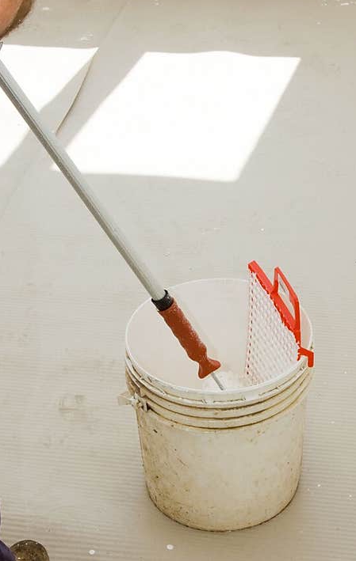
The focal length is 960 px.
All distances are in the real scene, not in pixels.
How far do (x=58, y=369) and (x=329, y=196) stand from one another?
88 centimetres

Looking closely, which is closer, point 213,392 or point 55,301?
point 213,392

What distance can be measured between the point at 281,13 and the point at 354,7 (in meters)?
0.26

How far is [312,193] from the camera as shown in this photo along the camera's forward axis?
2511mm

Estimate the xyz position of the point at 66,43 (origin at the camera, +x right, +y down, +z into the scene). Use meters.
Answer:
(-0.37, -0.80, 3.31)

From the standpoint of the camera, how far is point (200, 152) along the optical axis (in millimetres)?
2716

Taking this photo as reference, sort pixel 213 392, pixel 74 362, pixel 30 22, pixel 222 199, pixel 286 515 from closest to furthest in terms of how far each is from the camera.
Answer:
pixel 213 392 → pixel 286 515 → pixel 74 362 → pixel 222 199 → pixel 30 22

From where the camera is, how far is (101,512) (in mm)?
1754

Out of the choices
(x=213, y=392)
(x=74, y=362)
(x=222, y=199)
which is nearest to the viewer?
(x=213, y=392)

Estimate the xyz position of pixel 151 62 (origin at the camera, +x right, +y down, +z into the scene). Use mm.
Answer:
(-84, -714, 3178)

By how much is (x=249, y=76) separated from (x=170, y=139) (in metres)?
0.45

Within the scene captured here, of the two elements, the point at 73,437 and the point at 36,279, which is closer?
the point at 73,437

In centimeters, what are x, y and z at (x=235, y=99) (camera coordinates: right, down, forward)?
(18, -55, 295)

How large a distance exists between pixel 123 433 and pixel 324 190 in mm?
953

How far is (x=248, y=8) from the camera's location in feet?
11.4

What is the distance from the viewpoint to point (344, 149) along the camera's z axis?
2675 millimetres

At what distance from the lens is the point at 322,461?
1809 millimetres

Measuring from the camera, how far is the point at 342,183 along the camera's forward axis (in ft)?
8.33

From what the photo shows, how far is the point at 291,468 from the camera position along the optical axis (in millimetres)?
1662

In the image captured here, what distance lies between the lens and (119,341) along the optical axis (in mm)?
2108

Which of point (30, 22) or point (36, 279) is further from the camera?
point (30, 22)

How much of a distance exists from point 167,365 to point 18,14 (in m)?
0.74

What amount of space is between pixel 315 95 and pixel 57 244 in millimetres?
1012
